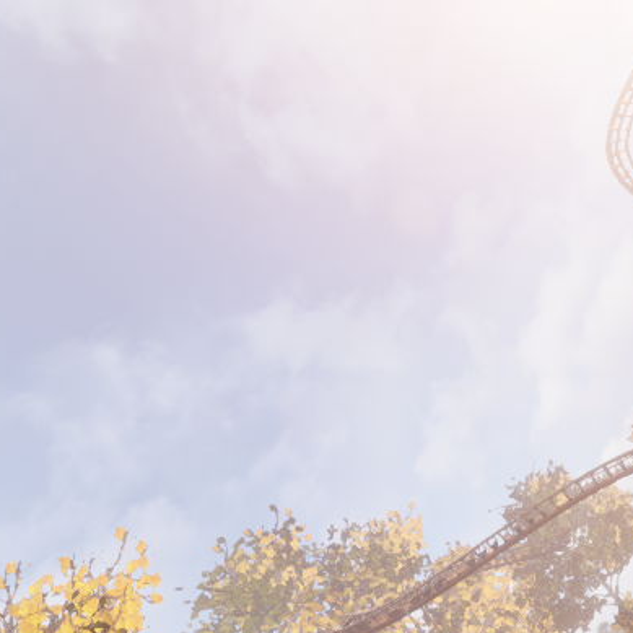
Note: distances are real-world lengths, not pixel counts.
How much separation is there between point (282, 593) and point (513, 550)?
1061 inches

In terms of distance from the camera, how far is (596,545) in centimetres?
4832

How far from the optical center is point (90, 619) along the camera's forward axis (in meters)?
17.8

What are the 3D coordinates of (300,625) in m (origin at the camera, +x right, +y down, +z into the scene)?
(-1.09, 31.75, 55.38)

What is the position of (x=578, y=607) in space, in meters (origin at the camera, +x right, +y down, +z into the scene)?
(26.74, 29.20, 50.73)

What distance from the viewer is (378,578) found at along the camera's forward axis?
2180 inches

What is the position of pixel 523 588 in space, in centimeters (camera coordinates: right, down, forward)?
(2438, 3130, 5897)

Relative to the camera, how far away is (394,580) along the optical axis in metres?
57.3

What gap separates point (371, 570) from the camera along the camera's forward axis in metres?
58.8

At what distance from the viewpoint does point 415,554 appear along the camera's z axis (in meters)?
63.7

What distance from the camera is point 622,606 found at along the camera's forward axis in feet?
116

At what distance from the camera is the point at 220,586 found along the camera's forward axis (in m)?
63.7

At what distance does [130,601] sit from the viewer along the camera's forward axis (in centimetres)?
2008
